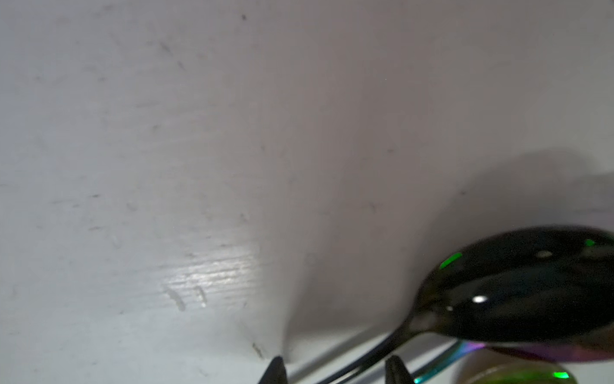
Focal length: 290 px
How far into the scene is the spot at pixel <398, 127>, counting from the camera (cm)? Around 7.0 centimeters.
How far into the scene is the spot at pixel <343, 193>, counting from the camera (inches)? It's about 3.0 inches away.
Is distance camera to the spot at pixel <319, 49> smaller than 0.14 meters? Yes
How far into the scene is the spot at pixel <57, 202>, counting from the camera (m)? About 0.080 meters.
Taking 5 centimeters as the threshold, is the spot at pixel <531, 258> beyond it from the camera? Yes
